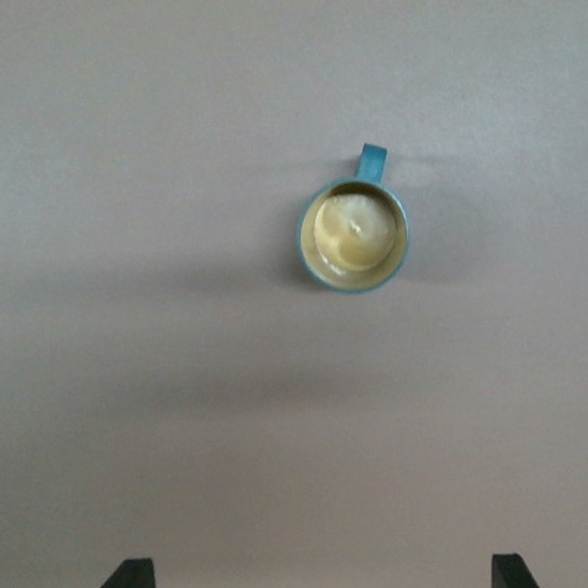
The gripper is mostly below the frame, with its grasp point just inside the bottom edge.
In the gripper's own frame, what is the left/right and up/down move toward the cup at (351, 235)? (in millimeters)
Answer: right: 3 millimeters and up: 125 millimeters
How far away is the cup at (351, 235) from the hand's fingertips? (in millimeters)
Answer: roughly 371 millimeters
